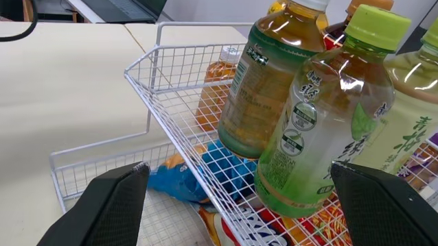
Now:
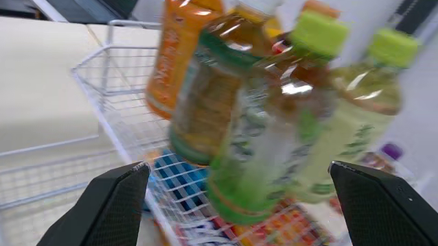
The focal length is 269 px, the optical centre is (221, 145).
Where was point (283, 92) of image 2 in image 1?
[336, 87]
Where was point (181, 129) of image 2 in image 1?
[231, 124]
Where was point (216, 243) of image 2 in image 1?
[265, 234]
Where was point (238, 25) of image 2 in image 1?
[288, 21]
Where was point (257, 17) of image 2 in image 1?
[307, 14]
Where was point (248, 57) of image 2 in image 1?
[300, 53]
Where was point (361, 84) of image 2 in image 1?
[417, 75]
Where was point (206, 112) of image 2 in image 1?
[255, 108]
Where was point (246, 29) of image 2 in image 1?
[298, 26]
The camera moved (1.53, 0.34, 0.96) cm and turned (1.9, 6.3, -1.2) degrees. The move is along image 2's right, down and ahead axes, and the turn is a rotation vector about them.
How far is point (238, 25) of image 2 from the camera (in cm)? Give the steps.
Same point in image 1: (288, 21)
Lens distortion: small
Corrected for the turn = (288, 21) rotated by (-1.9, -6.3, 1.2) degrees = (259, 35)
Disparity in x = 259 − 238 = 21 px
Pixels from centre = 259 − 221 = 38 px
Depth = (focal length × move right − pixels from centre × move ahead) / disparity = (269 × 1.53 − 38 × 0.96) / 21 = (411.57 − 36.48) / 21 = 375.09 / 21 = 17.9 cm
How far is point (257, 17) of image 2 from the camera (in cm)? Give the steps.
Same point in image 1: (307, 14)
Lens distortion: small
Corrected for the turn = (307, 14) rotated by (-1.9, -6.3, 1.2) degrees = (277, 30)
Disparity in x = 277 − 257 = 20 px
Pixels from centre = 277 − 221 = 56 px
Depth = (focal length × move right − pixels from centre × move ahead) / disparity = (269 × 1.53 − 56 × 0.96) / 20 = (411.57 − 53.76) / 20 = 357.81 / 20 = 17.9 cm
